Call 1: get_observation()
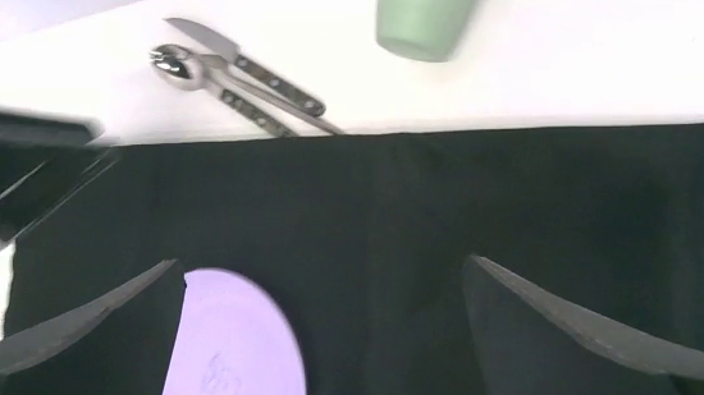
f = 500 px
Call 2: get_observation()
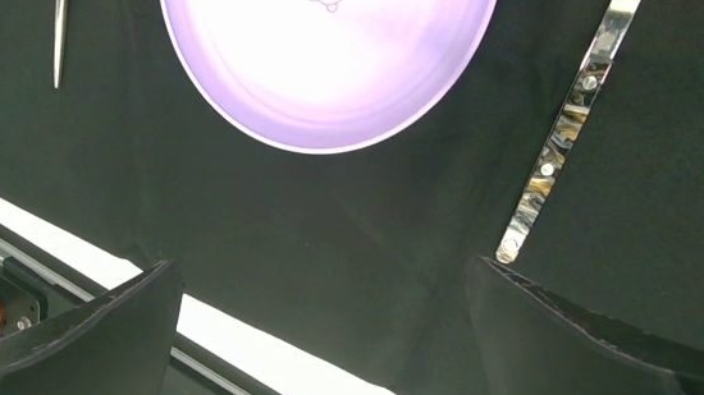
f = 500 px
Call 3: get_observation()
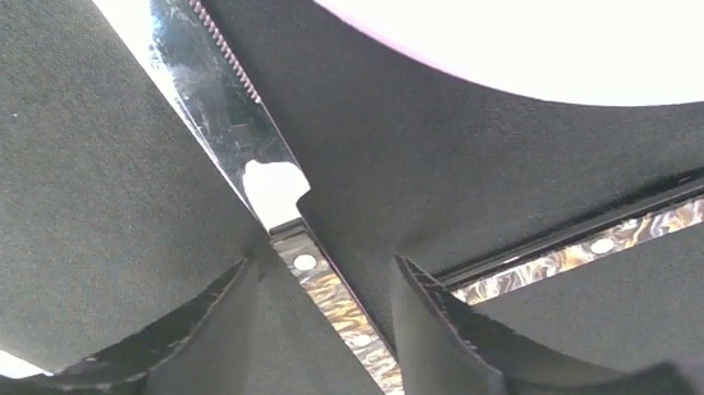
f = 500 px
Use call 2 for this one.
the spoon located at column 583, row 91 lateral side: right
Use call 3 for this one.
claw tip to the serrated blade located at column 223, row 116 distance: 2.3 in
